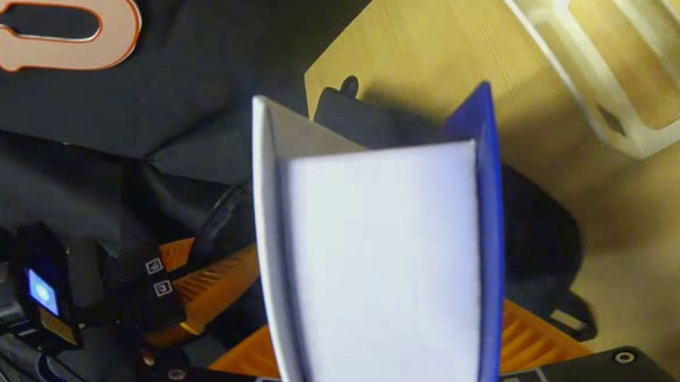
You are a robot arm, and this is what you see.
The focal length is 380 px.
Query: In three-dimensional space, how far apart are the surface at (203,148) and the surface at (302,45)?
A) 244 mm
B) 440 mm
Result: B
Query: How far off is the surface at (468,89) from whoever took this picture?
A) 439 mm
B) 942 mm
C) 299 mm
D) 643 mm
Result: A
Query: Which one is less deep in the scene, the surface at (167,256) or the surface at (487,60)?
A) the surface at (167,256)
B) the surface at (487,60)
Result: A
